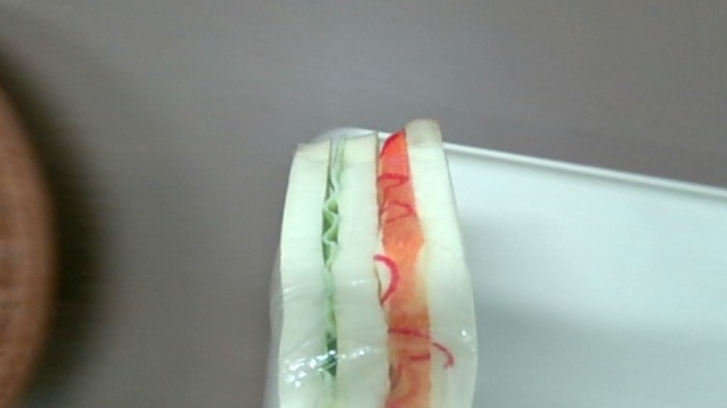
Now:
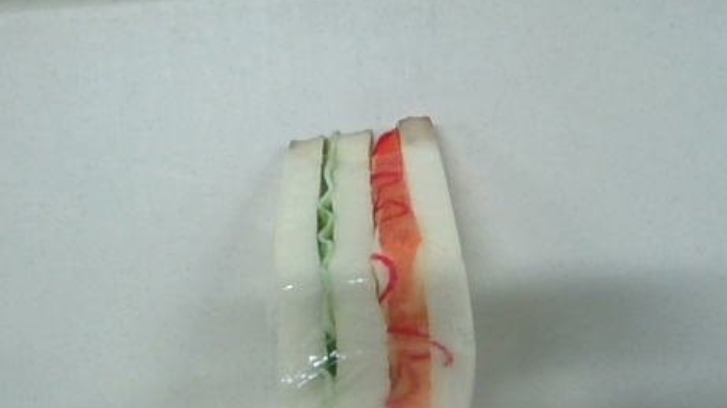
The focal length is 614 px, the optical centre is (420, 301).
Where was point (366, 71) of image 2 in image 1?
[667, 247]
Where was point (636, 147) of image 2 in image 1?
out of view
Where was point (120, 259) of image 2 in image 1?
[498, 311]
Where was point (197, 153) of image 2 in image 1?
[560, 266]
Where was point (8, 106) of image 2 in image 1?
[468, 215]
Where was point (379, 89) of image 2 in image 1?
[671, 258]
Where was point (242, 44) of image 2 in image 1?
[604, 215]
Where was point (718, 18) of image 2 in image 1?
out of view
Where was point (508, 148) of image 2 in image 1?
out of view
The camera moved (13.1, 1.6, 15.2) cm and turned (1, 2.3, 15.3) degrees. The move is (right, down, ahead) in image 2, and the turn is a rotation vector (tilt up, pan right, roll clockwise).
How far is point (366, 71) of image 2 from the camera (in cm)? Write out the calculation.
Match in image 1: (667, 247)
Lens distortion: small
Without the rotation = (667, 247) rotated by (-1, -2.3, -15.3) degrees = (618, 199)
Disparity in x = 618 - 366 = 252 px
Pixels from centre = 618 - 420 = 198 px
Depth = (focal length × move right - pixels from centre × move ahead) / disparity = (614 × 13.1 - 198 × 15.2) / 252 = (8043.4 - 3009.6) / 252 = 5033.8 / 252 = 20.0 cm
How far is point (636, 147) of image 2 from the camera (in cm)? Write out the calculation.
Match in image 1: out of view, so can't triangulate
Depth by eye ≈ 20.6 cm
